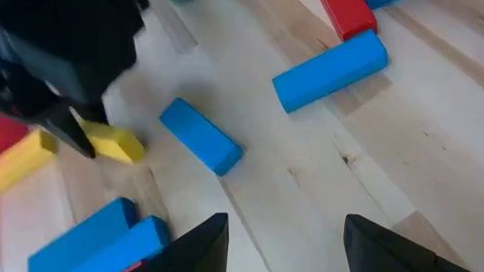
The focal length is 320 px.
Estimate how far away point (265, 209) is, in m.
0.207
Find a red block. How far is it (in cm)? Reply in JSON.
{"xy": [350, 14], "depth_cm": 22.3}
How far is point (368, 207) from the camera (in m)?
0.185
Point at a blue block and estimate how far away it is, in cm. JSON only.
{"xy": [357, 59], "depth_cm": 20.8}
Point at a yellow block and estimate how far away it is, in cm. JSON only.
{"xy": [31, 153], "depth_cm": 29.1}
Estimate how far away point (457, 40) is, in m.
0.205
